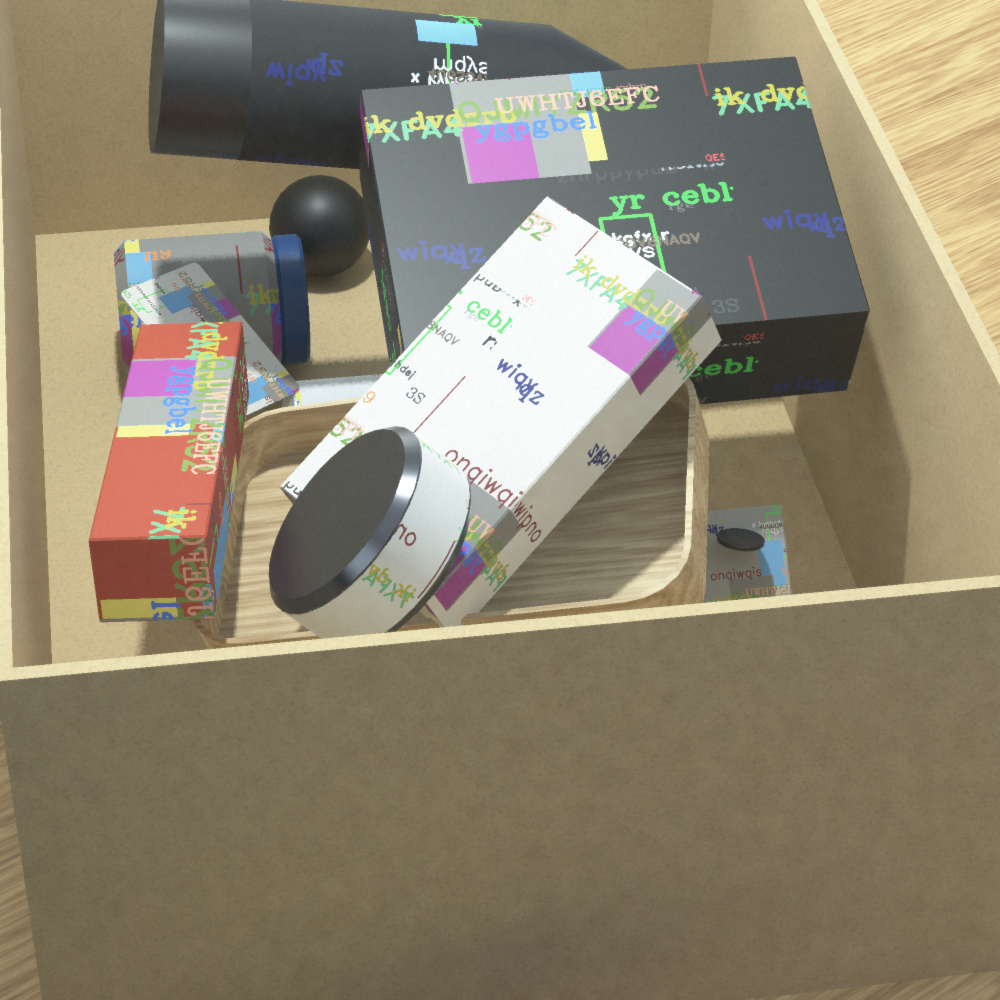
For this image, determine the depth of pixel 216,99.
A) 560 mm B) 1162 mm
B) 1162 mm
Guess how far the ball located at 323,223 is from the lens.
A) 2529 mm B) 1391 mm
B) 1391 mm
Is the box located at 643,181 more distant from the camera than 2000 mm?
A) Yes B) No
B) No
